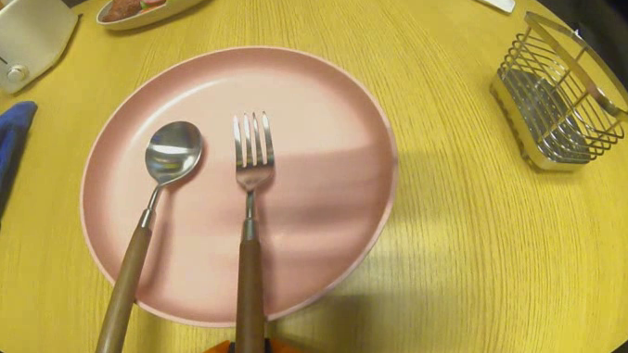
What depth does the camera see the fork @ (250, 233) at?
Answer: 151 millimeters
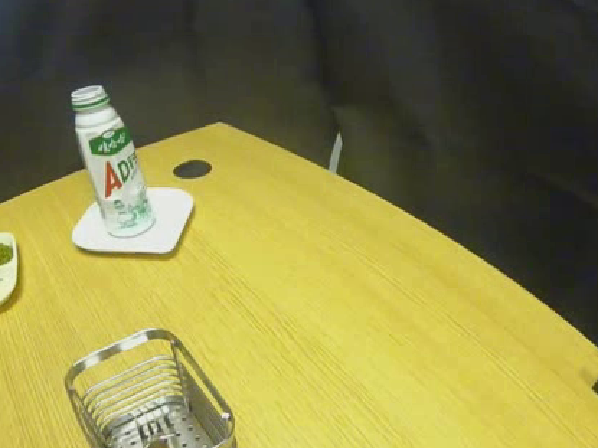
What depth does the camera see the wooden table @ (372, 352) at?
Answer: 364 millimeters
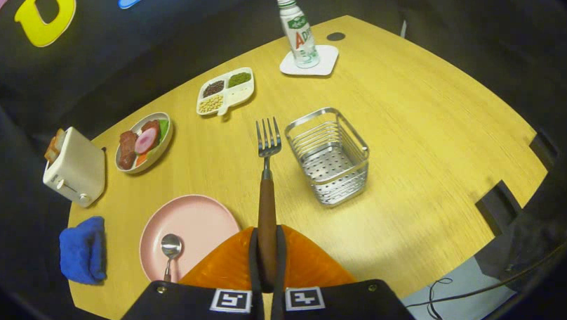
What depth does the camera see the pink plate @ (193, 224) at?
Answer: 328 millimeters
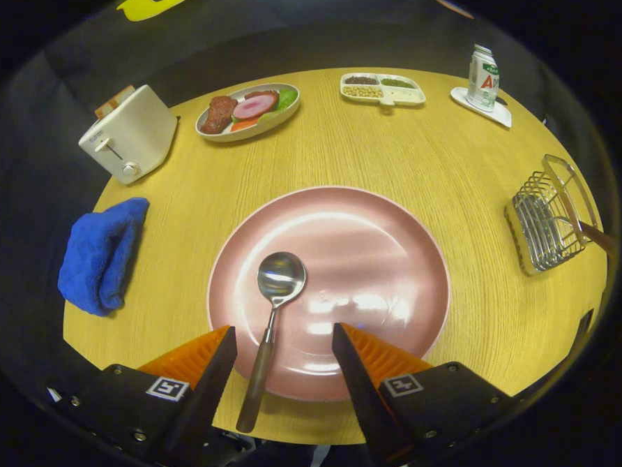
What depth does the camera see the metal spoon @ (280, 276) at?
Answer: 184 millimeters
